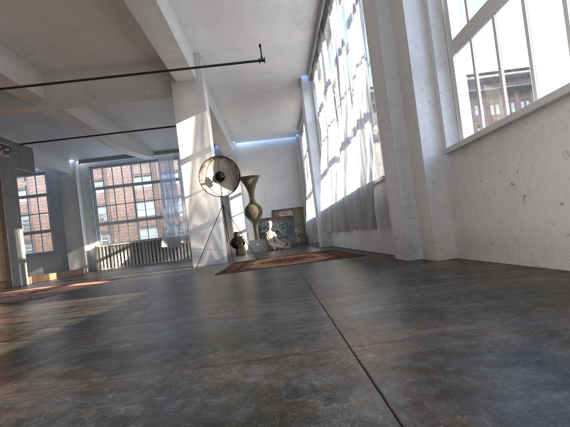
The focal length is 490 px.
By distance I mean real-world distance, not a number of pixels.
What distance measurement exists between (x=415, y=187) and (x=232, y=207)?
45.7 ft

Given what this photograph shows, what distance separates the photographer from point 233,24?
8.20 metres

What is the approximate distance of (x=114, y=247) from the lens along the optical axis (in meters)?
17.4

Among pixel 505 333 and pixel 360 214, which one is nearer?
pixel 505 333

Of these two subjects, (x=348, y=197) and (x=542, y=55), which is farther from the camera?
(x=348, y=197)

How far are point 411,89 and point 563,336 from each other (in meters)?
3.12

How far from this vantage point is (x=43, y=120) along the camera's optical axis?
12.3 m

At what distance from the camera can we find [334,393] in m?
1.04

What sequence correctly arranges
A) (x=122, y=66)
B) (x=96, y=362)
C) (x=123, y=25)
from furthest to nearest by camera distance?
(x=122, y=66), (x=123, y=25), (x=96, y=362)

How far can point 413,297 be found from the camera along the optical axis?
222 cm

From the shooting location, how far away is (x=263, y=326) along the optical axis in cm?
196

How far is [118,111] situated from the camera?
12.3 meters

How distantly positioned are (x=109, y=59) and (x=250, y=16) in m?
2.88

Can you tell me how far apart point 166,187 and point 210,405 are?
57.4 ft

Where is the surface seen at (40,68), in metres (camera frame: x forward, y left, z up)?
(9.03, 4.87, 2.85)

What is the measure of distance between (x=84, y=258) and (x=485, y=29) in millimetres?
16905

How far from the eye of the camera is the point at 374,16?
441 cm

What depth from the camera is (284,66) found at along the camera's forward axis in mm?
10540

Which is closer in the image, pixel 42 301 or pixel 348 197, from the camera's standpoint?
pixel 42 301

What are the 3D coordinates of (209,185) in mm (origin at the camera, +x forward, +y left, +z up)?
(8736, 1719, 689)

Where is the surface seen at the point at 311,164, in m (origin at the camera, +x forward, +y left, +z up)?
(11.41, -0.14, 1.39)

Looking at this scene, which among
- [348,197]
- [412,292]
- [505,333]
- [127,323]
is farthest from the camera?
[348,197]

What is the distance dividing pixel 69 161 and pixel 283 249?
8933 mm
